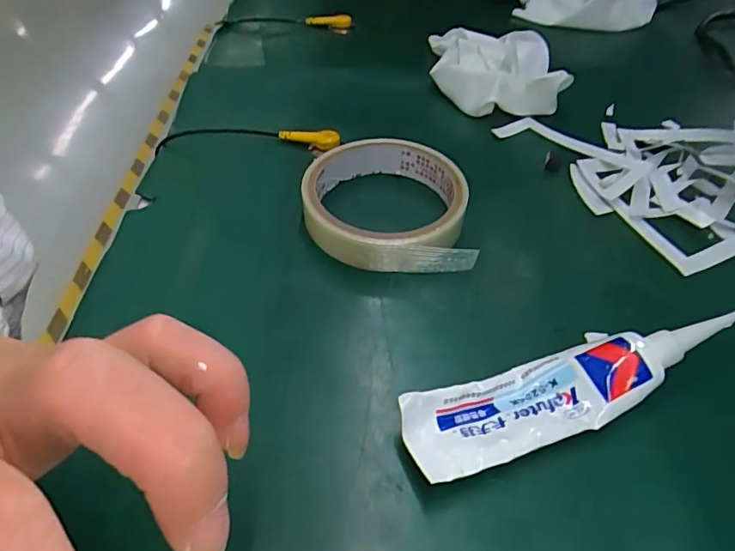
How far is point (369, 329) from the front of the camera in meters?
0.250

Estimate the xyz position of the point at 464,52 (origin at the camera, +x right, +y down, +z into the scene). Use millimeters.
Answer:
(71, -162, 386)

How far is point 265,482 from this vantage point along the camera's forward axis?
200 millimetres

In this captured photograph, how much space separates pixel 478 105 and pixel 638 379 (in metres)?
0.231

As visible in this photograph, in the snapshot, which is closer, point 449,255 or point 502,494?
point 502,494

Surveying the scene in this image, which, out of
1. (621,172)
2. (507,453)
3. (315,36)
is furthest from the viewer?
(315,36)

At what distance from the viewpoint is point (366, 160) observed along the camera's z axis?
0.326 m

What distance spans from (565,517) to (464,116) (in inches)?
11.08

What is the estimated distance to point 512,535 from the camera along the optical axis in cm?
19.0

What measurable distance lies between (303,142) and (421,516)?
0.240m

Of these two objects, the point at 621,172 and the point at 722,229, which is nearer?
the point at 722,229

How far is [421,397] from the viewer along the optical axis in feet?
0.678

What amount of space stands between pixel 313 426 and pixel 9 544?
142 mm

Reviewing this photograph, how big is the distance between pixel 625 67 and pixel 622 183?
22.6cm

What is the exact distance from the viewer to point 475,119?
38.6 cm

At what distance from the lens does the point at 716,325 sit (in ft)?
0.764

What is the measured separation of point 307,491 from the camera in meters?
0.199

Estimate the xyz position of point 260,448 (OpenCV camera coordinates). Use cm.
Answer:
(-4.2, 6.8, 20.9)

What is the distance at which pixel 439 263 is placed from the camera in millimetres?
271

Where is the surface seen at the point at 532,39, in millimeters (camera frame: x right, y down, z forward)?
(133, -190, 426)

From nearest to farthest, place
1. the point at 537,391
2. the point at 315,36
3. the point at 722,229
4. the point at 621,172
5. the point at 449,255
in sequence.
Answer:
the point at 537,391, the point at 449,255, the point at 722,229, the point at 621,172, the point at 315,36

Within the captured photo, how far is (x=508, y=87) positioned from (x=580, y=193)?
0.100 m

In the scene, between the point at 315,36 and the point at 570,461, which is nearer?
the point at 570,461
